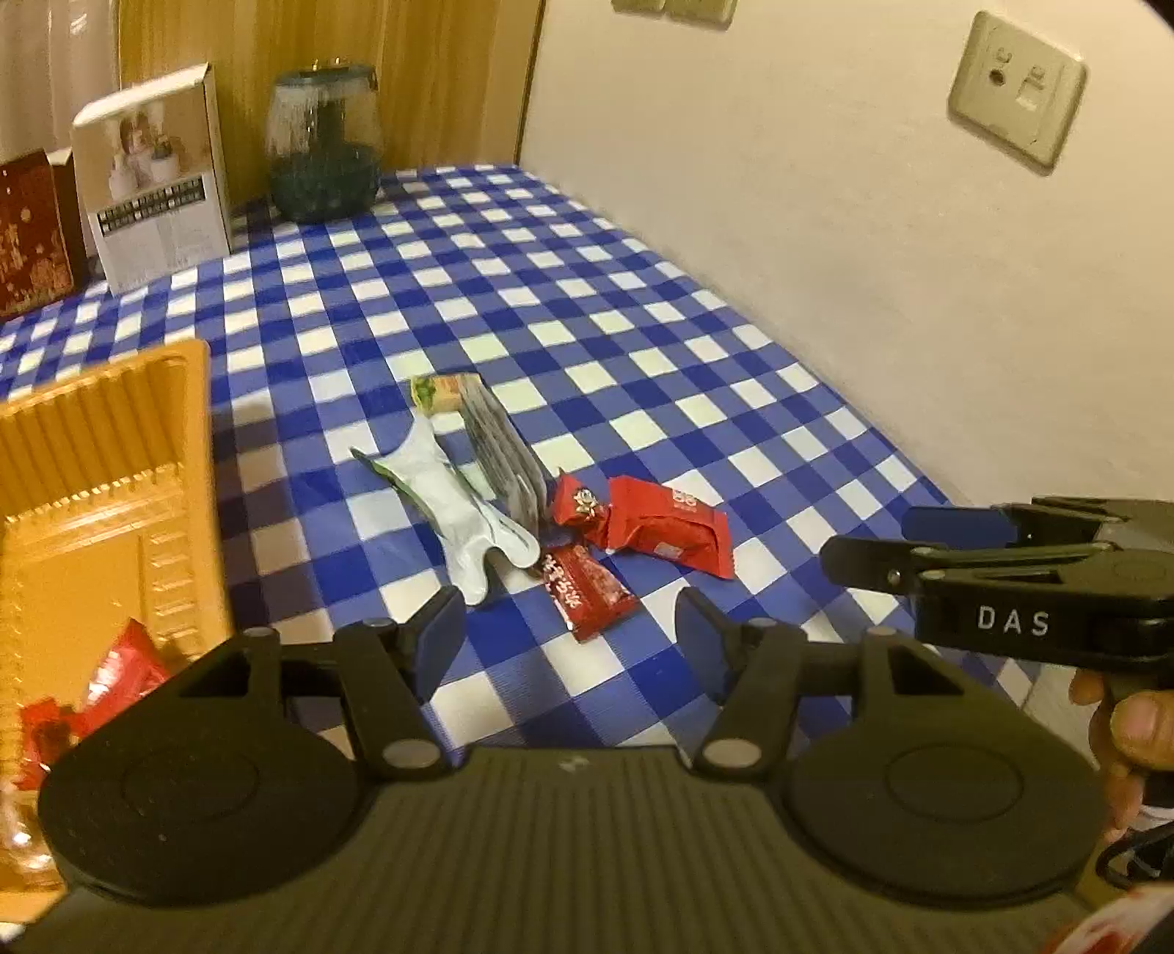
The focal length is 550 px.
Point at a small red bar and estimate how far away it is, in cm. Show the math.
Location: (582, 591)
Edges: (559, 543), (611, 625)
Span in pixels = √((611 - 559)² + (625 - 543)²) = 97 px
Real span ≈ 4.5 cm
Depth = focal length · real span / span in pixels = 550 · 4.5 / 97 = 25.5 cm
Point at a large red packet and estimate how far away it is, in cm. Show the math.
Location: (664, 525)
Edges: (663, 558), (681, 491)
Span in pixels = √((681 - 663)² + (558 - 491)²) = 69 px
Real span ≈ 3.5 cm
Depth = focal length · real span / span in pixels = 550 · 3.5 / 69 = 27.9 cm
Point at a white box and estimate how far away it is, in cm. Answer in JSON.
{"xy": [158, 180], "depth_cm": 32.6}
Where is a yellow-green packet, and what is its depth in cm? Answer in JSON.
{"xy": [444, 390], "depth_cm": 32.2}
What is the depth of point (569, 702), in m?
0.216
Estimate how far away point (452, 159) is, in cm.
62.7
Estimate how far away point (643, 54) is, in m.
0.441
